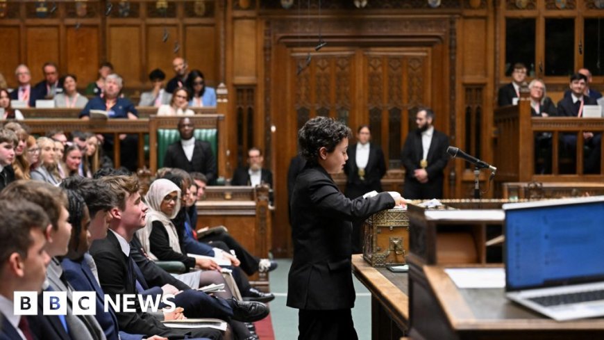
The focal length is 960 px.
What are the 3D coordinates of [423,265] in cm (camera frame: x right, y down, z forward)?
(36, 28, 286)

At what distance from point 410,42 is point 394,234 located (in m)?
8.18

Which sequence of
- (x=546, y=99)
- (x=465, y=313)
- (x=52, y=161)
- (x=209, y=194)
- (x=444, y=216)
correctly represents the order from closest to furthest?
(x=465, y=313)
(x=444, y=216)
(x=52, y=161)
(x=209, y=194)
(x=546, y=99)

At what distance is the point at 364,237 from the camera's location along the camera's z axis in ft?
16.1

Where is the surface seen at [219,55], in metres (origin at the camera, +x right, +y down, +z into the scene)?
(-1.10, -1.51, 12.74)

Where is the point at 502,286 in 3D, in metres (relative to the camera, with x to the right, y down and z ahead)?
(0.56, 0.33, 2.70)

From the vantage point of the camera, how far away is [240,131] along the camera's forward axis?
40.9 ft

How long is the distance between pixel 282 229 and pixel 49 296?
9565 millimetres

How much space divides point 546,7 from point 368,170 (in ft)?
11.0

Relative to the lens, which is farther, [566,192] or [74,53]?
[74,53]

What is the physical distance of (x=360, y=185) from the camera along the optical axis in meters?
11.6

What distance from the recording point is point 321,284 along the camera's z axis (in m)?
4.38

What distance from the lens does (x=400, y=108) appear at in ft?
41.4

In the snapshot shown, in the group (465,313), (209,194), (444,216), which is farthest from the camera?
(209,194)

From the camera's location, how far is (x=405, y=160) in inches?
443

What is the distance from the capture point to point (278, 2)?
1230 cm

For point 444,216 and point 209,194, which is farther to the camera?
point 209,194

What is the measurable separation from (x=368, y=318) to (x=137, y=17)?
23.2 feet

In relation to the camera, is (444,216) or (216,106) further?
(216,106)

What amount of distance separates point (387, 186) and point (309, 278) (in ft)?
26.7

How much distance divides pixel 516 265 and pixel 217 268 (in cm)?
421

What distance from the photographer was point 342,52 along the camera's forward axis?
41.2ft

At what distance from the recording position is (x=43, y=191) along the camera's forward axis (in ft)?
8.71
